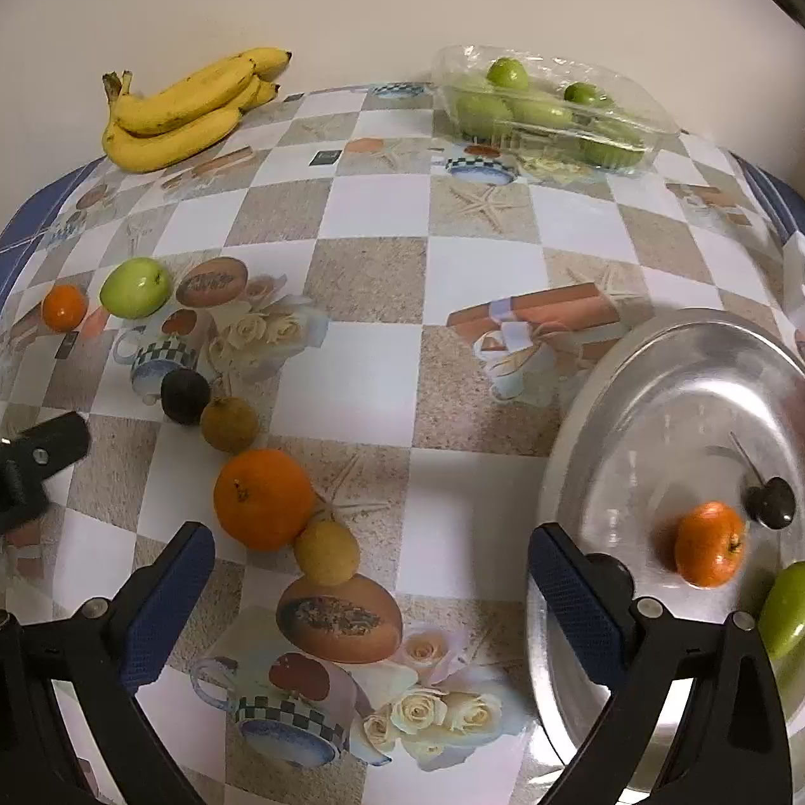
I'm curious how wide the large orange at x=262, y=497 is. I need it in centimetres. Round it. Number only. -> 4
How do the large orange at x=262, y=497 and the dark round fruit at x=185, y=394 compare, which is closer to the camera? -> large orange
